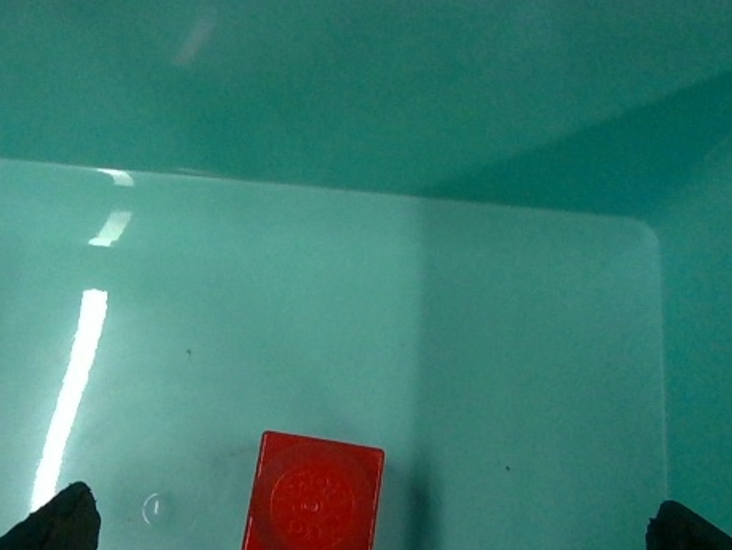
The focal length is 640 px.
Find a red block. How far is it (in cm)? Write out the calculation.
Position in the image: (313, 504)
Endpoints: (252, 495), (377, 515)
Size in pixels = √((377 − 252)² + (515 − 495)²) = 127 px
True size ≈ 2.8 cm
Depth = focal length × true size ÷ size in pixels = 640 × 2.8 ÷ 127 = 14.1 cm
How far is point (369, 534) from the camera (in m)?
0.14
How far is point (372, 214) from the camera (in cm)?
20.8
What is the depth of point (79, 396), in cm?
19.8
